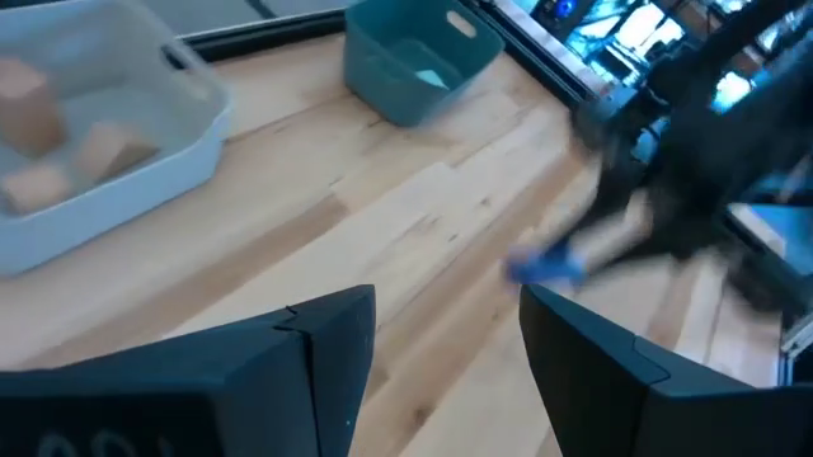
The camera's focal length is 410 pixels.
* **Image vertical correction to aim the gripper at the cube at (32, 128):** up
* **L/R offset from the gripper to the cube at (32, 128) (m):** left: 0.282
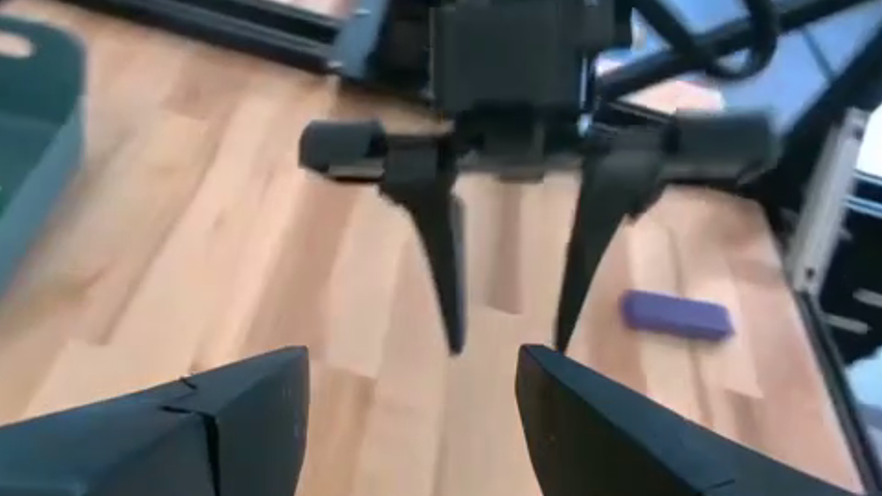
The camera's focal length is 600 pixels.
* **L/R offset from the gripper to the dark blue block at (677, 316) (m):** right: 0.216
